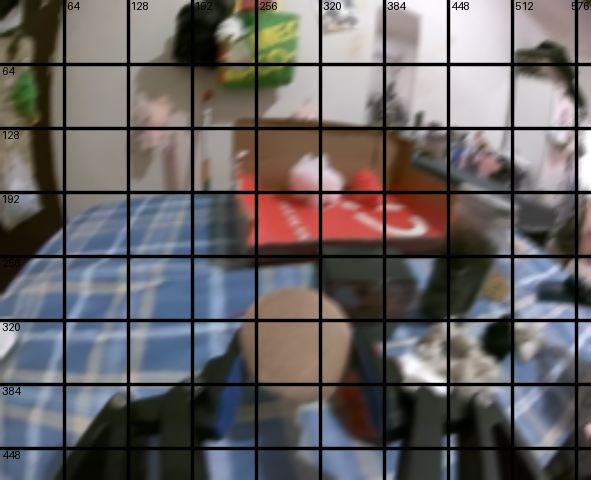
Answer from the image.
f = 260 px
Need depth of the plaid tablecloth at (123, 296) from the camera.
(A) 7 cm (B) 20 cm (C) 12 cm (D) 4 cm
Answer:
B
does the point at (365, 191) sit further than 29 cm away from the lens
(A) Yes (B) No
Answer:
A
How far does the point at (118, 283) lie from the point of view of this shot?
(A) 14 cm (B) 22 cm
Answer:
B
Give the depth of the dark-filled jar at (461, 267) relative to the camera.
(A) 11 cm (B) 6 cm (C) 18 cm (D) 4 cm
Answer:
C
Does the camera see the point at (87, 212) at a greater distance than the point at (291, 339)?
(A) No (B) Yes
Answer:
B
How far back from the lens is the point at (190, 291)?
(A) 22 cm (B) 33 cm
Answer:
A
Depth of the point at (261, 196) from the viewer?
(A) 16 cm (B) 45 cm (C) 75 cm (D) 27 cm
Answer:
B
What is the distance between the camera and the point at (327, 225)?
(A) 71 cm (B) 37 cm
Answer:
B
